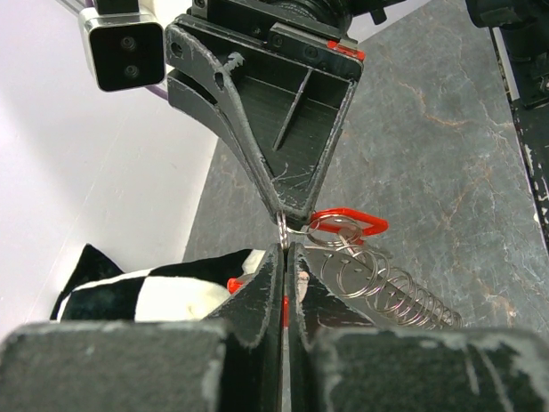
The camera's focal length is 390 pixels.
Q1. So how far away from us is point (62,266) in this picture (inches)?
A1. Approximately 29.1 in.

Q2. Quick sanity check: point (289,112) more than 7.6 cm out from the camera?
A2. Yes.

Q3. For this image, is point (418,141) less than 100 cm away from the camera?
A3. Yes.

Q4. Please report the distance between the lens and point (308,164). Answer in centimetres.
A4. Approximately 16.8 cm.

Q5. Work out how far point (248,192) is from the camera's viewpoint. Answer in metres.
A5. Approximately 0.840 m.

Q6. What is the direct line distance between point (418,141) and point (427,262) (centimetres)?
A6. Approximately 19.9 cm.

